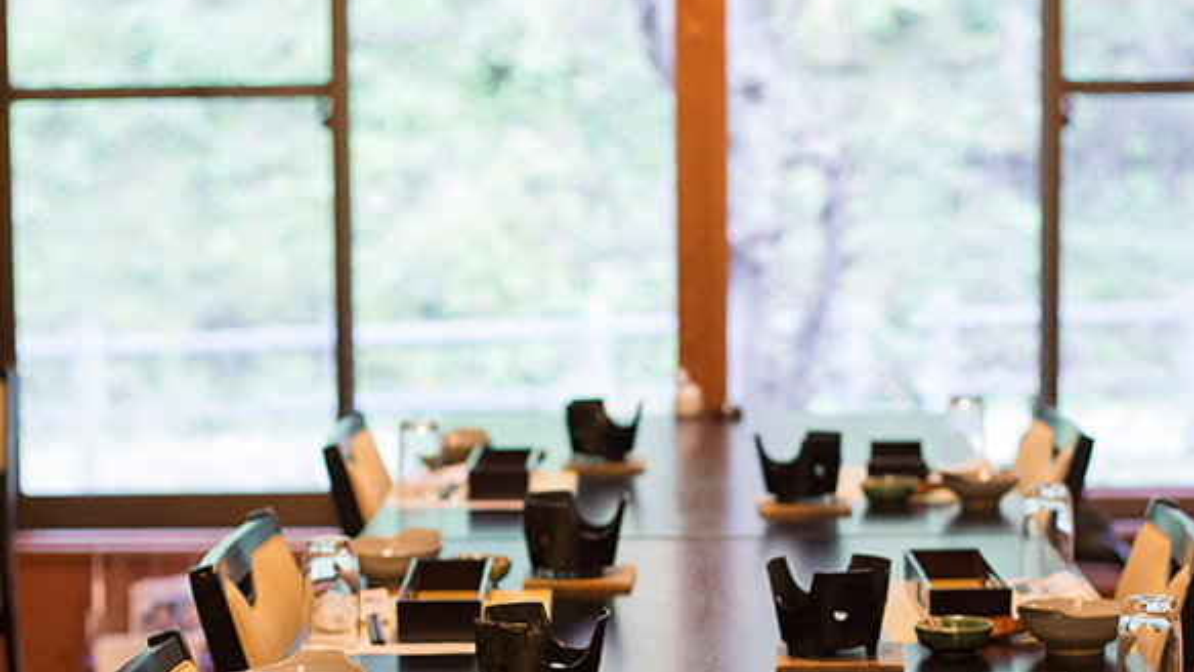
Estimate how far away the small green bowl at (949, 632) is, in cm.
272.7
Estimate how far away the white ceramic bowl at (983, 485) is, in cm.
381.6
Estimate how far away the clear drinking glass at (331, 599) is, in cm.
287.1
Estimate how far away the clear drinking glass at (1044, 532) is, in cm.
342.6
